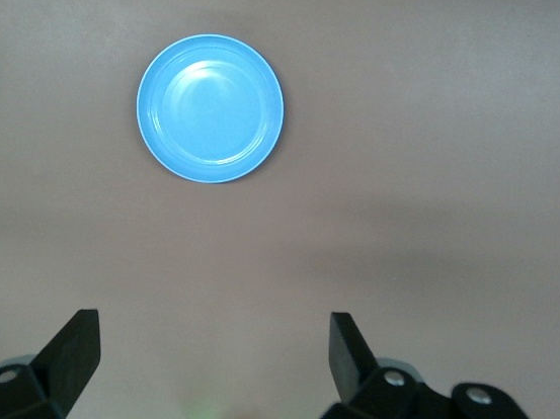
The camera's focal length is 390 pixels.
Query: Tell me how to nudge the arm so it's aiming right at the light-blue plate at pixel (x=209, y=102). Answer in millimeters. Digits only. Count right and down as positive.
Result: [-35, -119]
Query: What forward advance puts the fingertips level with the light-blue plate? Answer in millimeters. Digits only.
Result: 397
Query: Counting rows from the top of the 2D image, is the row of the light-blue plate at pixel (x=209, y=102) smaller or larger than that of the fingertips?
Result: smaller
